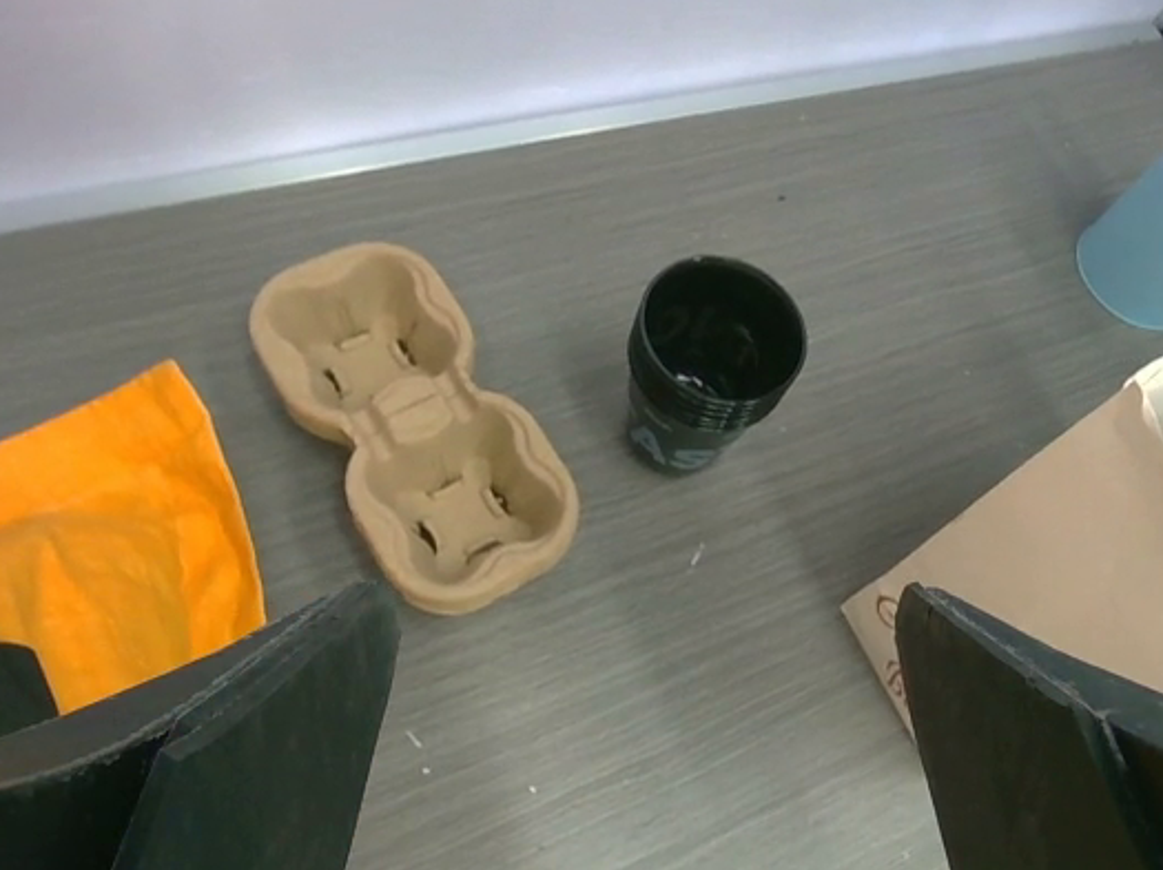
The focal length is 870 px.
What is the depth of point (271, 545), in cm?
47.6
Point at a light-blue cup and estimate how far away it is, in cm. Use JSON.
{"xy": [1141, 257], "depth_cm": 63.7}
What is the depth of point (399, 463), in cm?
45.8
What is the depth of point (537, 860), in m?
0.443
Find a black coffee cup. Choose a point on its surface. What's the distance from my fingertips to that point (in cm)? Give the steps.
Where the fingertips would meet: at (644, 600), depth ≈ 14.9 cm
Black coffee cup: at (718, 333), depth ≈ 50.2 cm
Forward = object depth − fingertip depth = 50.2 − 14.9 = 35.3 cm
Right of the fingertips ≈ 3.5 cm
Down from the fingertips ≈ -11.1 cm
Straight-line distance = √(forward² + right² + down²) = √(35.3² + 3.5² + (-11.1)²) = 37.2 cm
